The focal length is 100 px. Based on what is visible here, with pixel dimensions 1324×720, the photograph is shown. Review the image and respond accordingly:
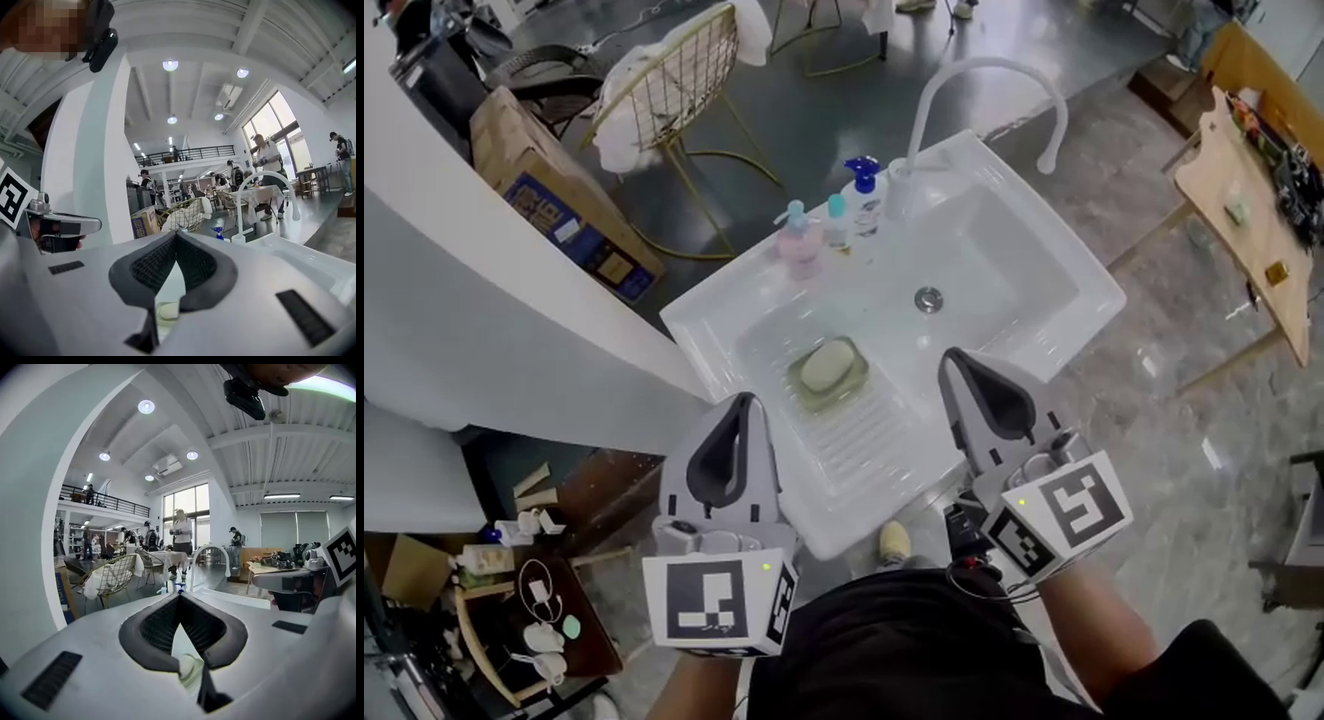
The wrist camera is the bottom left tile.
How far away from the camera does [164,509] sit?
6651 millimetres

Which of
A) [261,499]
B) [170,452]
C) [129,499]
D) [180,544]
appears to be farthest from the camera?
[129,499]

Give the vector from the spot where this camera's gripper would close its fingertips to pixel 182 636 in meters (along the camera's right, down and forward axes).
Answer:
(0.011, 0.360, 0.255)

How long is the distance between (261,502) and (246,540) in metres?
1.728

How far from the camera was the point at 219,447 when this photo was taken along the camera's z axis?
123.2 cm

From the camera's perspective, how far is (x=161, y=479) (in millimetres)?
5751

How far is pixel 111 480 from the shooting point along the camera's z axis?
461.3 centimetres

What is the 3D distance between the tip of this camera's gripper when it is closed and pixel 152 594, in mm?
1693

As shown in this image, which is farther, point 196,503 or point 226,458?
point 196,503

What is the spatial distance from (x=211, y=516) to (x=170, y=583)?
3.853 m

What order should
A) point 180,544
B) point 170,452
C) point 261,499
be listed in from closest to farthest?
point 180,544 → point 261,499 → point 170,452

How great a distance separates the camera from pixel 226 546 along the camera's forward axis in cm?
427.8

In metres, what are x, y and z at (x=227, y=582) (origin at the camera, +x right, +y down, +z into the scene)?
(1.385, 1.118, 2.678)

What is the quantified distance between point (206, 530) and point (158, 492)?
3.871 metres

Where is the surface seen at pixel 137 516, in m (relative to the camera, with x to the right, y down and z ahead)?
(-2.395, -1.524, 5.971)

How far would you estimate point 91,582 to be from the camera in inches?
21.99

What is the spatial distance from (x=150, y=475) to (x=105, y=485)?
8.294 feet

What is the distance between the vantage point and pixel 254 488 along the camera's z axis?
2339 mm

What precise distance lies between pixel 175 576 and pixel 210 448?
2622mm

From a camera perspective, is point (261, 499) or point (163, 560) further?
point (261, 499)

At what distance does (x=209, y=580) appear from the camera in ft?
7.471

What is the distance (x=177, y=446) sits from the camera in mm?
3787

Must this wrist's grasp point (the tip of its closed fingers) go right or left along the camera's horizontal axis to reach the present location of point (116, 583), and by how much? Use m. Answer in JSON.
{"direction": "left", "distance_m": 0.463}

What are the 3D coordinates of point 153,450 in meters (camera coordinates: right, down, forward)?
(-1.205, -4.540, 4.103)

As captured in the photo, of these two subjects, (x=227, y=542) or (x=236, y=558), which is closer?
(x=236, y=558)

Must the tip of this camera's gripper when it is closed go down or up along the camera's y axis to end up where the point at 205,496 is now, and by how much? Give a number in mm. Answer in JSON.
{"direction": "up", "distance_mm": 2495}

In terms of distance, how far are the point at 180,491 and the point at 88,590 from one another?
6.630m
